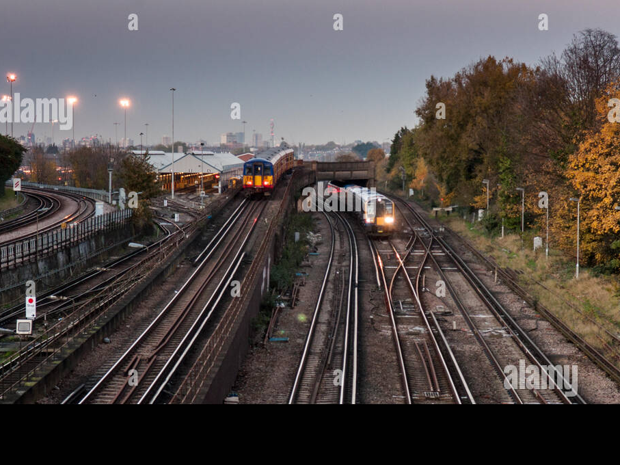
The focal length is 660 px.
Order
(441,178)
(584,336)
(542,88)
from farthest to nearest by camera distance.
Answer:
(441,178)
(542,88)
(584,336)

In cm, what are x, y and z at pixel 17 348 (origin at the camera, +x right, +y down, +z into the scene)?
(-837, 332, 1923)

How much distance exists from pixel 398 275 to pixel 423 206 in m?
37.6

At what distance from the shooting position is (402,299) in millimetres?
28660

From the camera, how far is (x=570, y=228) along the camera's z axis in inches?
1280

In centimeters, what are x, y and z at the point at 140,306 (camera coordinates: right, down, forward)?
(-636, 279, 2501)

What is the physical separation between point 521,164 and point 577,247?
14.9 m

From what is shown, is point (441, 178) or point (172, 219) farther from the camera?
point (441, 178)

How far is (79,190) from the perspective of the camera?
66393mm

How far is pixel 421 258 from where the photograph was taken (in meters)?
38.7

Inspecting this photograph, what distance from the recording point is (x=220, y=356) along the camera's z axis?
16852 mm

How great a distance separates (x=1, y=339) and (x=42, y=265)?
375 inches

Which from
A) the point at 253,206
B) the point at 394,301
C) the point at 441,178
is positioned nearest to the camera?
the point at 394,301

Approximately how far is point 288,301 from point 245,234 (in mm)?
12369

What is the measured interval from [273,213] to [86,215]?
12.8m

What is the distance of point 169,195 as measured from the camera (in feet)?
201

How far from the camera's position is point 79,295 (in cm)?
2538

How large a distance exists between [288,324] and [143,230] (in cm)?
2008

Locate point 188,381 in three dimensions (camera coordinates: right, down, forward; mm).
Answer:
(-3026, 3724, 16541)

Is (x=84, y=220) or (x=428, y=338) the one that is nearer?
(x=428, y=338)

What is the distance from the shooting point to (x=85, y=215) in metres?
45.2

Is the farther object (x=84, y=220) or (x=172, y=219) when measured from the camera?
(x=172, y=219)
